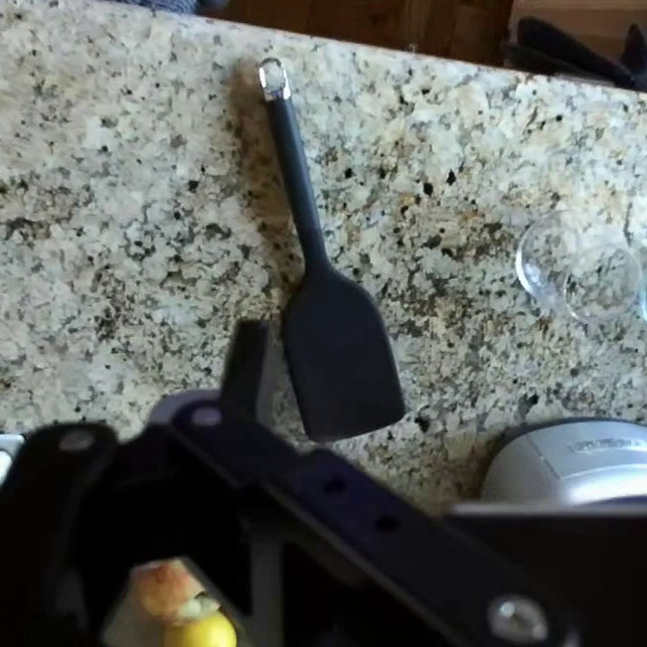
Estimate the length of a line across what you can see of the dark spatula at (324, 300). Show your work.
Real size ≈ 33.5 cm
Edge pixels: (261, 61), (360, 435)
Size in the image = √((360 - 261)² + (435 - 61)²) = 387 px
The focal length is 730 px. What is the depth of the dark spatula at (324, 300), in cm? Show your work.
Distance from the camera = focal length × real size / size in the image = 730 × 33.5 / 387 = 63.2 cm
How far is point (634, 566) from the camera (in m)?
0.087
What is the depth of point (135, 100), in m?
0.556
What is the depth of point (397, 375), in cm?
66.5
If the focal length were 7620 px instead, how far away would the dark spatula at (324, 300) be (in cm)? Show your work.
Distance from the camera = focal length × real size / size in the image = 7620 × 33.5 / 387 = 659.6 cm
